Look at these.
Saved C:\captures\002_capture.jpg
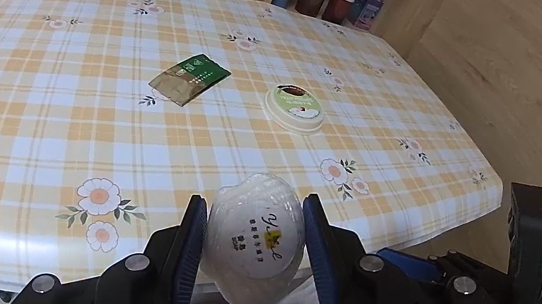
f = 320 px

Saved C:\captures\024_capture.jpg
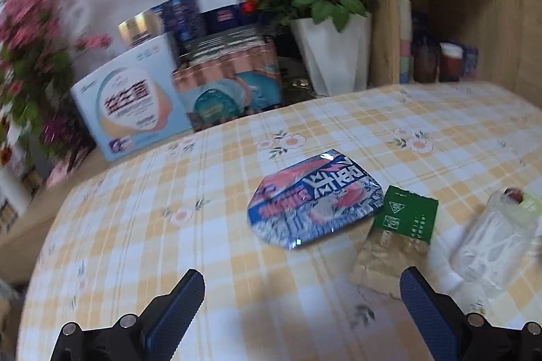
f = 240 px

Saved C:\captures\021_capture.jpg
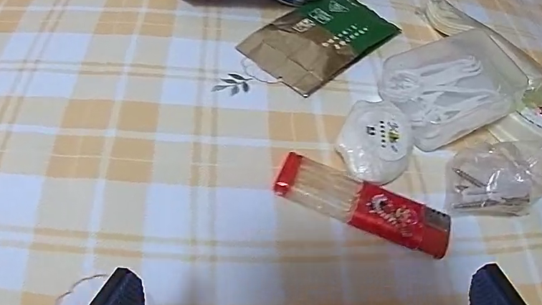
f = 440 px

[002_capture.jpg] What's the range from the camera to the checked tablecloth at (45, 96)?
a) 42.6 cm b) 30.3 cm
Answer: b
